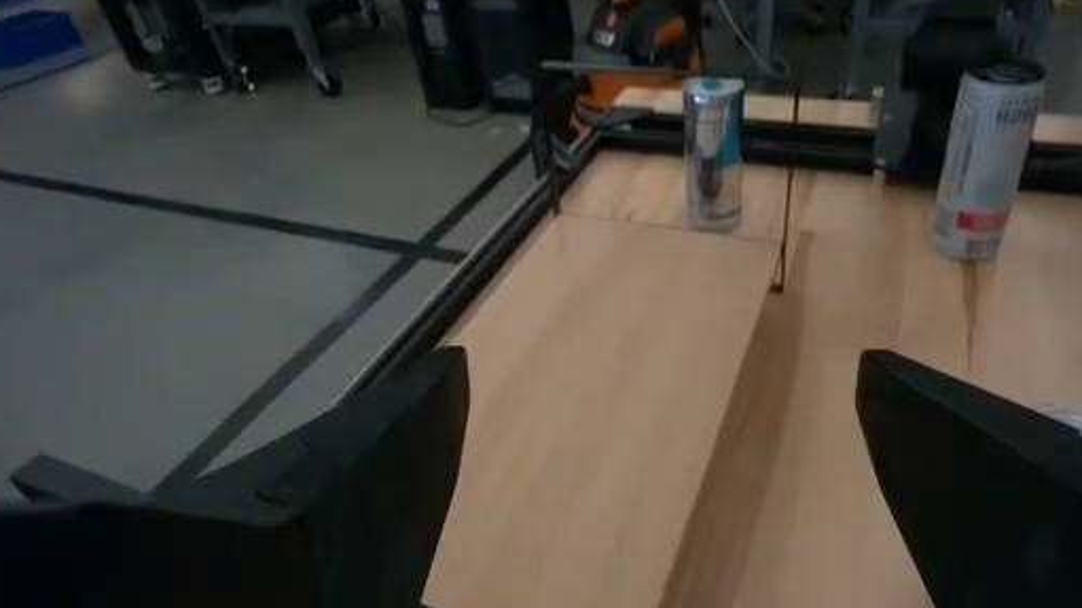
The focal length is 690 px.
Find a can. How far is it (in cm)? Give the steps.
Pixel: (1002, 90)
Opposite edges: (957, 256), (1009, 62)
Size in the image = √((1009 − 957)² + (256 − 62)²) = 201 px
Actual size ≈ 15.8 cm
Distance from the camera = focal length × actual size ÷ size in the image = 690 × 15.8 ÷ 201 = 54.2 cm
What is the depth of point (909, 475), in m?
0.09
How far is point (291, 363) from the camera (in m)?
1.91
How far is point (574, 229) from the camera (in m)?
0.59
